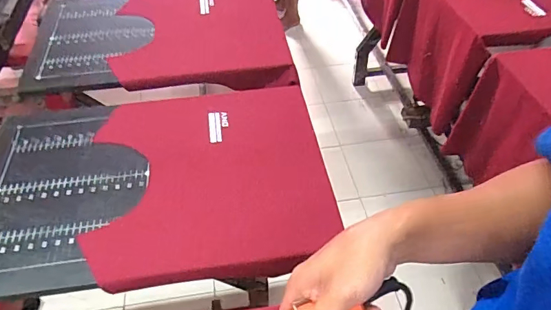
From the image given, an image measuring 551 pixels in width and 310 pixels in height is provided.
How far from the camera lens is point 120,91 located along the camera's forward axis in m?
1.04

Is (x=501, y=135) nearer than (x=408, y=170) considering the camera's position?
Yes

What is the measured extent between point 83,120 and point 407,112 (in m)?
1.49

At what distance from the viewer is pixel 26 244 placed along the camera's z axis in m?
0.69

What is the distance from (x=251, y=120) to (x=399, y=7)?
0.99 meters

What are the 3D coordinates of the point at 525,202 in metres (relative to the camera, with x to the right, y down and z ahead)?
(0.228, 0.043, 0.404)

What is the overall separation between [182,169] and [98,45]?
1.649ft

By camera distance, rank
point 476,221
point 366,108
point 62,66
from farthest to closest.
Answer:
point 366,108 > point 62,66 > point 476,221

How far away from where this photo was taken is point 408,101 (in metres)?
2.16

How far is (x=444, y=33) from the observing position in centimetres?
138.5

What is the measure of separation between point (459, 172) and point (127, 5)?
145.9cm

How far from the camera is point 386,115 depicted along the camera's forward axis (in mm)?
2340

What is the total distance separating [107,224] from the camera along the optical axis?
2.344 feet

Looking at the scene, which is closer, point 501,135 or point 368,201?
point 501,135

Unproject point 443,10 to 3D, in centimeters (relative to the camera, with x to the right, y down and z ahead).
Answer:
(50.9, -43.8, 134.6)

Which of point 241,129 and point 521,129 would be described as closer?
point 241,129

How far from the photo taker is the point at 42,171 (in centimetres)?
80.8

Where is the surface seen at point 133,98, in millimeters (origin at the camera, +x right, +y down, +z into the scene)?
(-345, -136, 1076)

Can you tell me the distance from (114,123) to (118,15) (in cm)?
45.6

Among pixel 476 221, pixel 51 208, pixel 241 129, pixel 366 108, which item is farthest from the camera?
pixel 366 108

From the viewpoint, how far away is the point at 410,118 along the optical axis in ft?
6.57

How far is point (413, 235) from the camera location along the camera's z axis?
15.00 inches

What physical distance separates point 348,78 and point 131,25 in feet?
5.92
